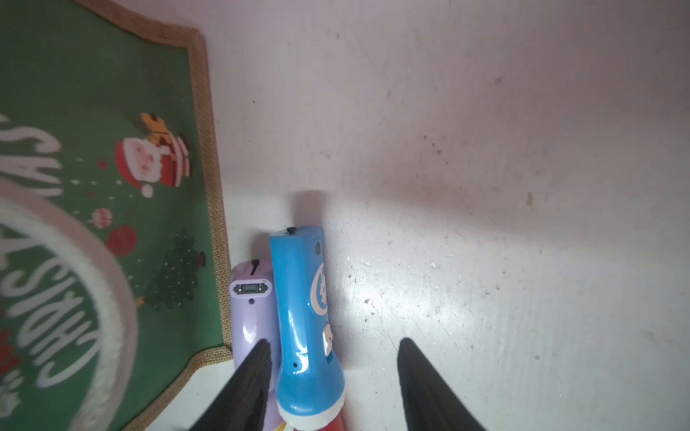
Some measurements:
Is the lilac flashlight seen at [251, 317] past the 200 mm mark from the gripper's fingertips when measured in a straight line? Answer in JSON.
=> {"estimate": false}
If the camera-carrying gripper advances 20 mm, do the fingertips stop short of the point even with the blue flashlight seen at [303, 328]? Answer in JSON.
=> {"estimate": true}
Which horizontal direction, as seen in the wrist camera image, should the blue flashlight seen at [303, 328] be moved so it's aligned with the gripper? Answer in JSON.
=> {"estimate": "right"}
